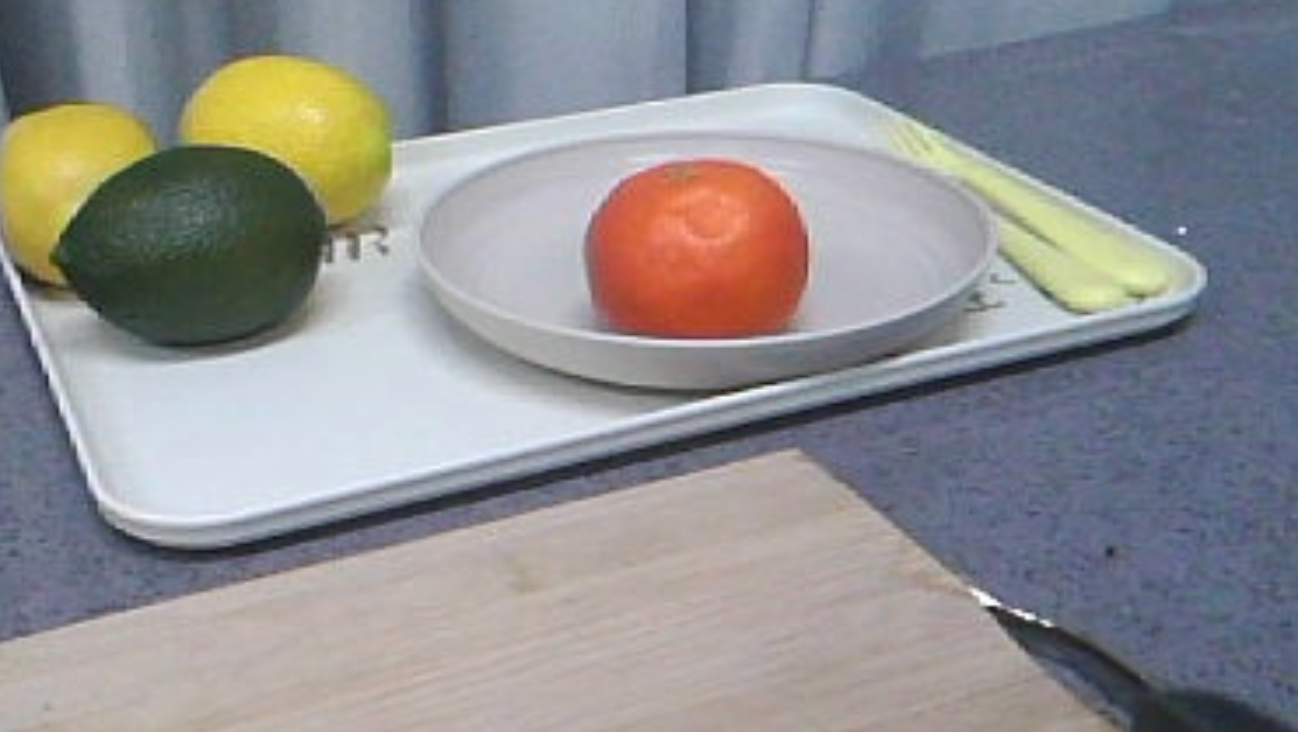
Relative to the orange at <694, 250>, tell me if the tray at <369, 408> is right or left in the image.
left
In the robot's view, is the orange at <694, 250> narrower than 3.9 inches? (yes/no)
Yes.
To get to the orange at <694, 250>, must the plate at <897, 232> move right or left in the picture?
left
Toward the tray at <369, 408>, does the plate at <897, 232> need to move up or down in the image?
down
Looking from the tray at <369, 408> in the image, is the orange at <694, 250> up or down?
up
